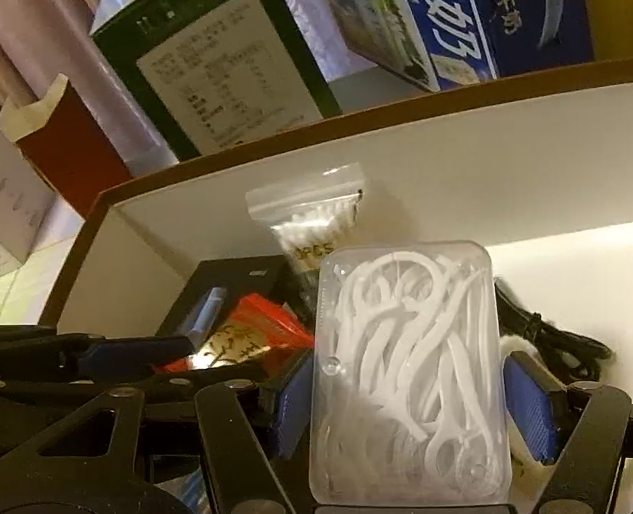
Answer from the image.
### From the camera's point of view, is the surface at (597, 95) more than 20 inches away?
No

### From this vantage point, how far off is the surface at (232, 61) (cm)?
34.5 centimeters

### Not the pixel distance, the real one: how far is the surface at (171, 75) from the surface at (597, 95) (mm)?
267 millimeters

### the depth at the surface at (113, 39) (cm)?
30.7 centimeters

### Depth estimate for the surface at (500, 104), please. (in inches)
8.9 inches

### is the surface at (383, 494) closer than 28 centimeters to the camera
Yes

